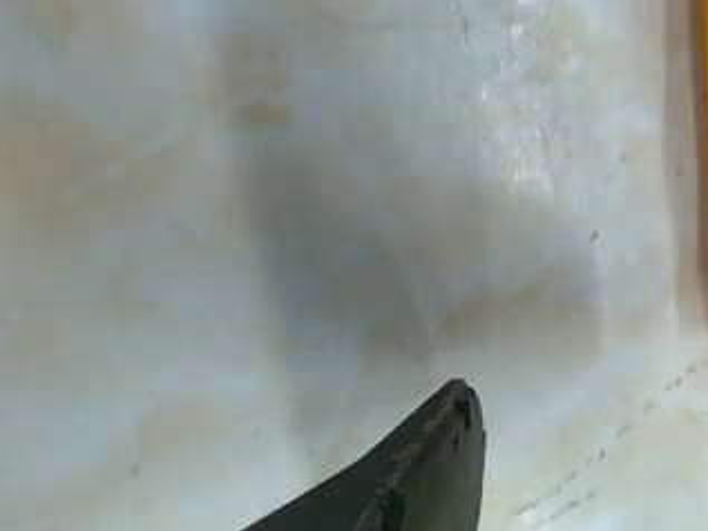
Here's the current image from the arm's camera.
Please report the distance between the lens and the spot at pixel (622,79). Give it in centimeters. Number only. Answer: 14.6
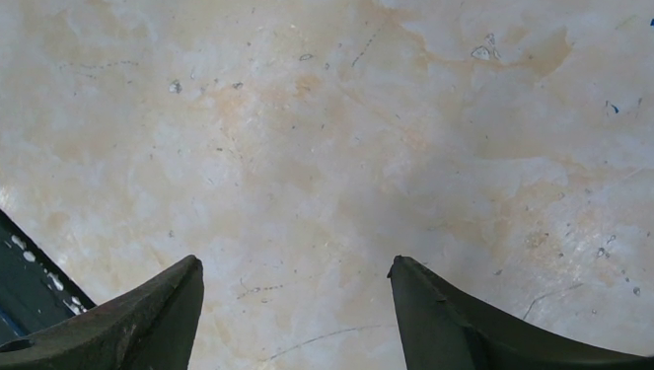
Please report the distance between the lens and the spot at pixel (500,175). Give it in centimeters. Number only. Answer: 19.8
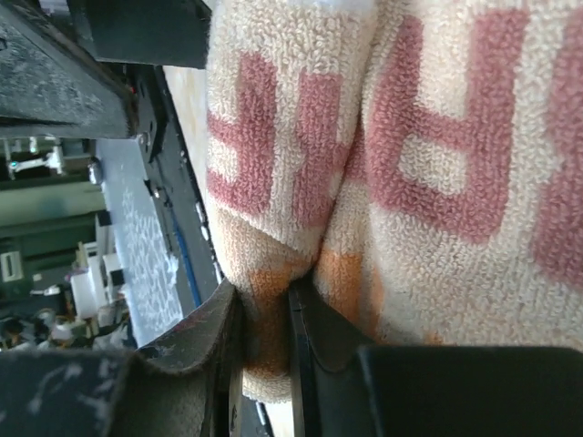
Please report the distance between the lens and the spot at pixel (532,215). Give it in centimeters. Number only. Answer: 6.7
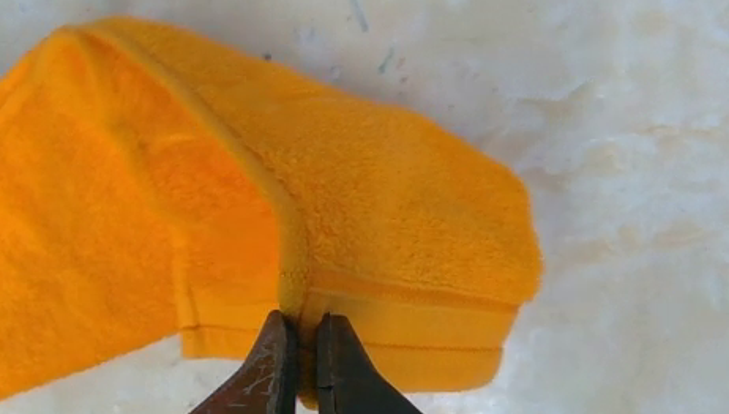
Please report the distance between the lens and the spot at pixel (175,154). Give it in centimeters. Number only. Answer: 22.4
